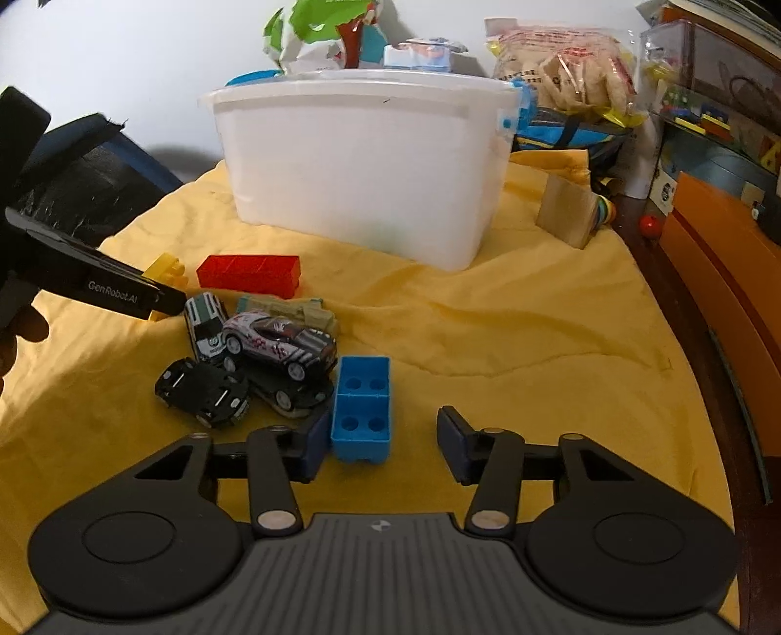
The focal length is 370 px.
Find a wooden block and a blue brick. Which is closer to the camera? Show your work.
Wooden block: at (568, 212), depth ≈ 31.0 cm
Blue brick: at (362, 408), depth ≈ 13.9 cm
Compare the depths: 13.9 < 31.0
Closer: blue brick
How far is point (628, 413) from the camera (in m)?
0.164
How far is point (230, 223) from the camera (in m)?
0.336
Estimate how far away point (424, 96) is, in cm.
18.1
